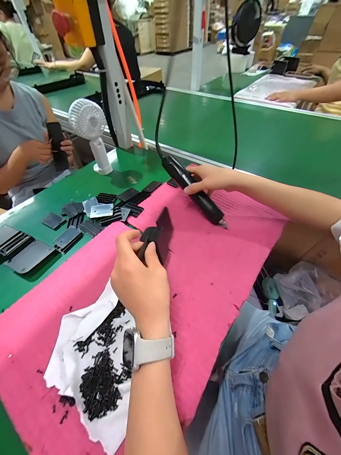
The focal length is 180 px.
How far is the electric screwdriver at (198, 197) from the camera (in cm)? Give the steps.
Edge pixels: (163, 156), (226, 228)
Real size parallel to the image plane ≈ 22.5 cm
Size in the image = √((226 - 163)² + (228 - 156)²) = 96 px
Distance from the camera = focal length × real size / size in the image = 180 × 22.5 / 96 = 42.2 cm
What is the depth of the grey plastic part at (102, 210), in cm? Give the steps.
Edge pixels: (90, 212), (113, 209)
Real size parallel to the image plane ≈ 5.8 cm
Size in the image = √((113 - 90)² + (212 - 209)²) = 23 px
Distance from the camera = focal length × real size / size in the image = 180 × 5.8 / 23 = 45.4 cm
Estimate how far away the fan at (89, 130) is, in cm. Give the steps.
Edge pixels: (75, 100), (112, 170)
Real size parallel to the image plane ≈ 22.4 cm
Size in the image = √((112 - 75)² + (170 - 100)²) = 79 px
Distance from the camera = focal length × real size / size in the image = 180 × 22.4 / 79 = 51.0 cm
